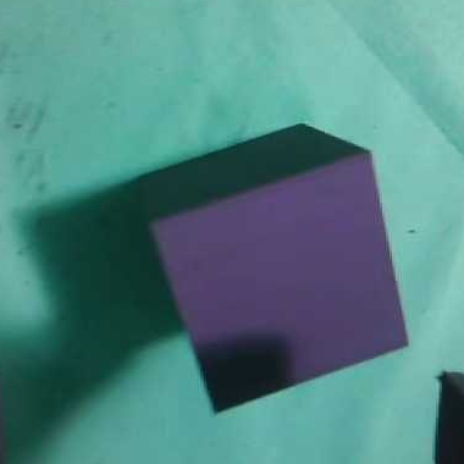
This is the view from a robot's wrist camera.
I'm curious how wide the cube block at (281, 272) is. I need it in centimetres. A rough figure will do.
6 centimetres.
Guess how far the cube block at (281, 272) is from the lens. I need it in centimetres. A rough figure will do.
16 centimetres.
